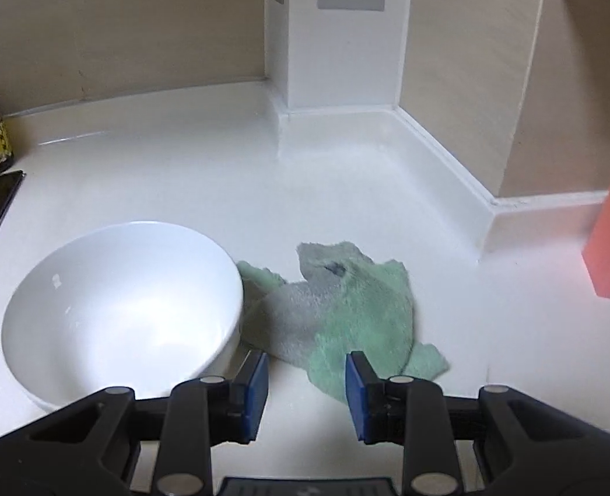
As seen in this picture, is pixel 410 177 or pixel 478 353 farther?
pixel 410 177

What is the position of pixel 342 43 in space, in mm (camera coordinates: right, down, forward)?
(44, -245, 481)

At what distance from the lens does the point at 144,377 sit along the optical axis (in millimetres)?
280

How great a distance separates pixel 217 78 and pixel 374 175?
29.0 cm

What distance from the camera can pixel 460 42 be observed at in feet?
1.253

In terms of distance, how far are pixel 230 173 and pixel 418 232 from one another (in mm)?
233

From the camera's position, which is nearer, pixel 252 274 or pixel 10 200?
pixel 252 274

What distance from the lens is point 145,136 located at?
23.37 inches

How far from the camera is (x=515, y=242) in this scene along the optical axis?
0.395m

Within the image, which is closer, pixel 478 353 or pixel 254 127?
pixel 478 353

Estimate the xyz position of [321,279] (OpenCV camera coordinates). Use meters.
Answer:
(0.011, 0.022, 0.308)

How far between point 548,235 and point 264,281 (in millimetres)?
293

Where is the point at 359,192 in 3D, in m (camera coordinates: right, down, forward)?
(0.062, -0.063, 0.488)

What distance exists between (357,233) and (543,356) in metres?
0.214

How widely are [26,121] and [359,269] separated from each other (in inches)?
22.67

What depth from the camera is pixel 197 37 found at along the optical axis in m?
0.568

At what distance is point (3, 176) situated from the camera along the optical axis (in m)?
0.501

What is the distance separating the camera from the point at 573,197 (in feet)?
1.271

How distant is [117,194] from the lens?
47.8 centimetres

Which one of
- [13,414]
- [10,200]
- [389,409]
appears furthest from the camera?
[10,200]

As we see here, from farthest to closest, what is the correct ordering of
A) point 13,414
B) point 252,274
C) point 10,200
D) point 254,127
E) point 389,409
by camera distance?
point 254,127
point 10,200
point 252,274
point 13,414
point 389,409

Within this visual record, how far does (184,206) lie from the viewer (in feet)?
1.504

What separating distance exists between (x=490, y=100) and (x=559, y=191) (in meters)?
0.121
